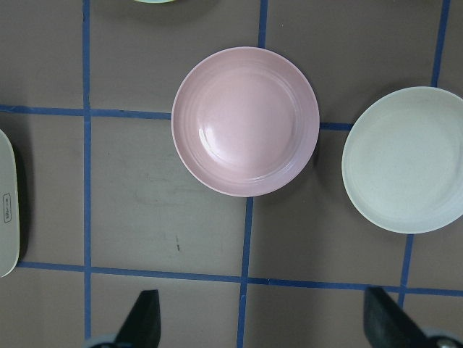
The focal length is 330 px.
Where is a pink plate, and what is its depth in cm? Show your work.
Location: (247, 119)
Edge pixels: (245, 47), (245, 196)
Size in the image = 196 - 47 = 149 px
Physical size ≈ 20.6 cm
Depth = focal length × physical size / size in the image = 330 × 20.6 / 149 = 45.6 cm
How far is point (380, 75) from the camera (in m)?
0.465
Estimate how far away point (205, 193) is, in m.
0.499
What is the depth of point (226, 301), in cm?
52.3
